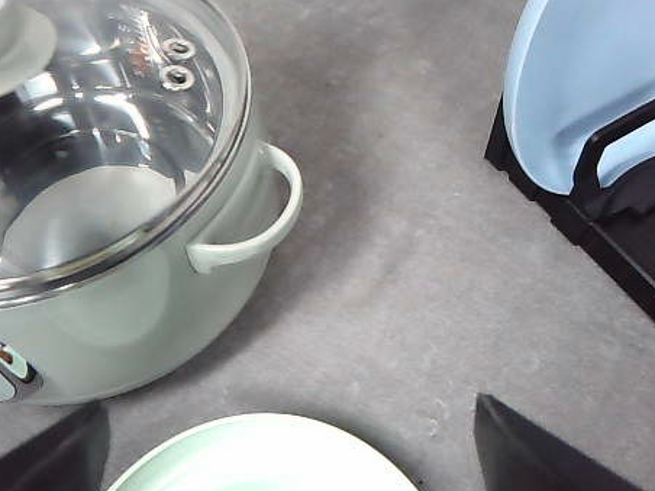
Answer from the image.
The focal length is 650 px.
Operator: How far does the spot at pixel <454, 209> lie from the point of view of this shot? [mm]
Robot: 461
Operator: Less than 820 millimetres between the lens and the spot at pixel <513, 219>? Write 1 for yes and 0 for no.
Robot: 1
Operator: What is the direct line distance between the spot at pixel <426, 412> and the spot at pixel <454, 209>? [mm]
Robot: 149
Operator: Depth estimate for the spot at pixel <328, 136>, please. [mm]
Robot: 500
